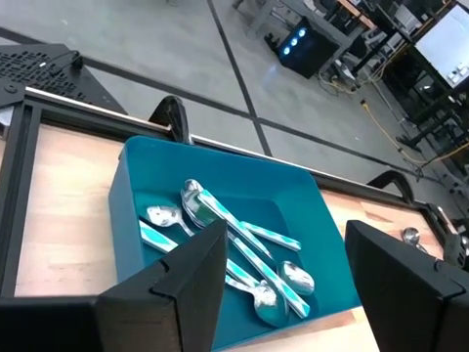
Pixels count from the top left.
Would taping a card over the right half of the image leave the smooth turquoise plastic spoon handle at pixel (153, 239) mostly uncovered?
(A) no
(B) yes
B
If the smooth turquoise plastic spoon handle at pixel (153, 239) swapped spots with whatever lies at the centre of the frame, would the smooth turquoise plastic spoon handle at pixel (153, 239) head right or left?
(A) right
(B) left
A
